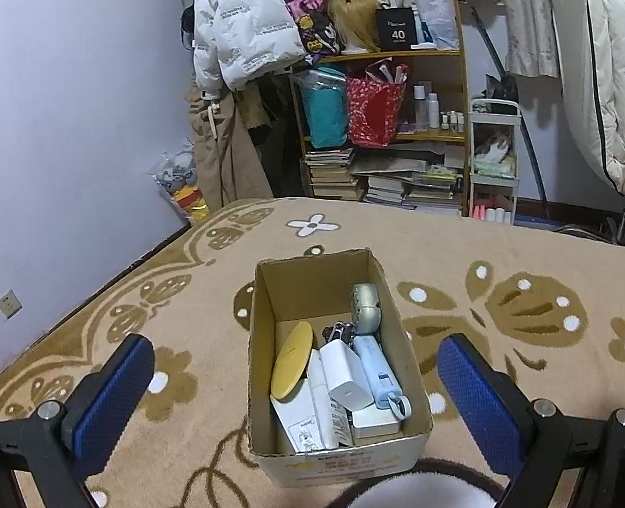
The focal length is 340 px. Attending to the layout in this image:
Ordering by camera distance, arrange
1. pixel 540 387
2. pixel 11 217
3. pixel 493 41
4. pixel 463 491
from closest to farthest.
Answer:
1. pixel 463 491
2. pixel 540 387
3. pixel 11 217
4. pixel 493 41

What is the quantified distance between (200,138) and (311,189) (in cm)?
53.6

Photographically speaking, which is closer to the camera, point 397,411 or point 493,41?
point 397,411

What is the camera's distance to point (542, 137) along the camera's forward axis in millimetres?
1152

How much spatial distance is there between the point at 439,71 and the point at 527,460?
56.61 inches

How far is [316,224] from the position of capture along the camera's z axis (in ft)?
2.293

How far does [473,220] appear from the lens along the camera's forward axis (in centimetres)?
63.6

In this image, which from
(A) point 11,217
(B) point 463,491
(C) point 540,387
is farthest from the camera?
(A) point 11,217

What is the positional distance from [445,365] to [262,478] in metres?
0.284

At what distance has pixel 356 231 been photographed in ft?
2.156

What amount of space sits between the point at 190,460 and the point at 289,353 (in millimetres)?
173

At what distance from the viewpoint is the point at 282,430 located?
13.03 inches

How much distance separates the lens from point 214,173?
4.481 ft

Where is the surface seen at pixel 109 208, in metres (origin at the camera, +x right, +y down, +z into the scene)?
(-0.848, -0.184, 1.225)

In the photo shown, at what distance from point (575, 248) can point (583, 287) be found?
127 mm

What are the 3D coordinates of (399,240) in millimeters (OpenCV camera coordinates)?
(161, -23, 608)

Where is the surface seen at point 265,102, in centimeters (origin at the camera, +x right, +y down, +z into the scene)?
(-20.5, -66.4, 136.9)

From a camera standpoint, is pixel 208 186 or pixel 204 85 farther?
pixel 208 186

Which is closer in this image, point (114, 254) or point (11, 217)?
point (11, 217)

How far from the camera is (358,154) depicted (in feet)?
4.503

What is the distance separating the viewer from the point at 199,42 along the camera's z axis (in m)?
1.013

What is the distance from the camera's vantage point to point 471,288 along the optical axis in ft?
1.556

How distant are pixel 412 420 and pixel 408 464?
0.152 ft
